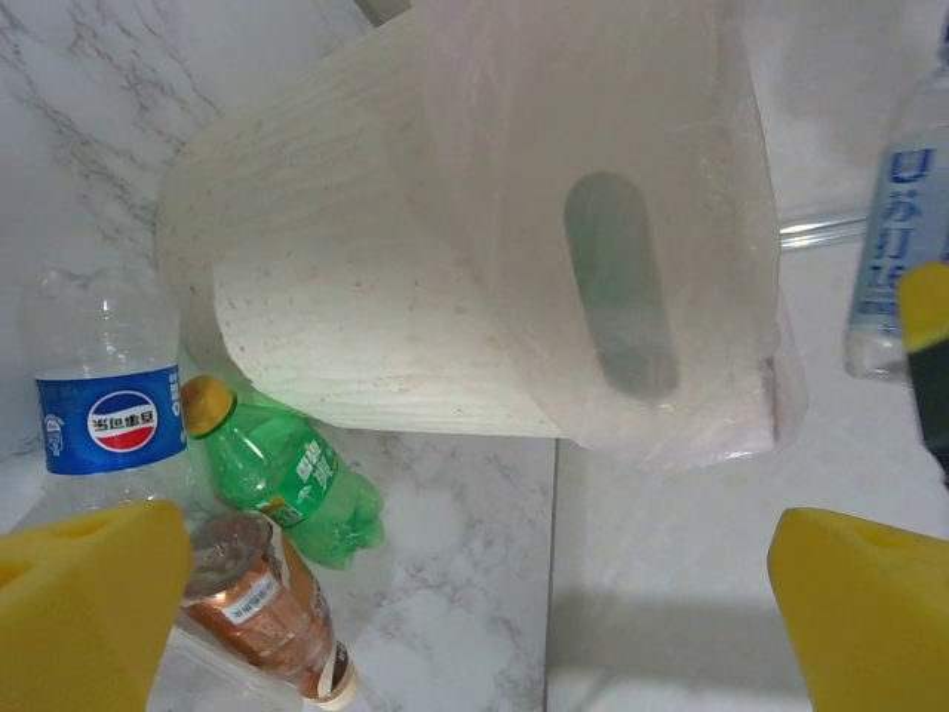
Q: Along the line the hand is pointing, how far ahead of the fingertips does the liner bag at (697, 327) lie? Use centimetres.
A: 9.8 cm.
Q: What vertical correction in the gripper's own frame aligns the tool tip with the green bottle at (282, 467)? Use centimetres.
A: Down 14.3 cm.
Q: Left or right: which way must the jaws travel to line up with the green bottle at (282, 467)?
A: Left.
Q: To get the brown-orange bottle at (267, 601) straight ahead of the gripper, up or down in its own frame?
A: Down.
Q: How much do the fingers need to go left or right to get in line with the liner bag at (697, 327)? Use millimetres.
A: Right 69 mm.
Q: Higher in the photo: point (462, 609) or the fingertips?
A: The fingertips.
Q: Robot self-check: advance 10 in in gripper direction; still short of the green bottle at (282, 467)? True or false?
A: False.
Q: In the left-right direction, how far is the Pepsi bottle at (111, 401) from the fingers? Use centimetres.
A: Left 15.6 cm.
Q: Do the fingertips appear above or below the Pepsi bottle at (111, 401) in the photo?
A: Below.
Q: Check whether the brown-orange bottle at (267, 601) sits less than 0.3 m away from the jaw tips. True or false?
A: True.
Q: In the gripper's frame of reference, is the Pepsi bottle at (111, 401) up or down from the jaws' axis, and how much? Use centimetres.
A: Down 6.5 cm.
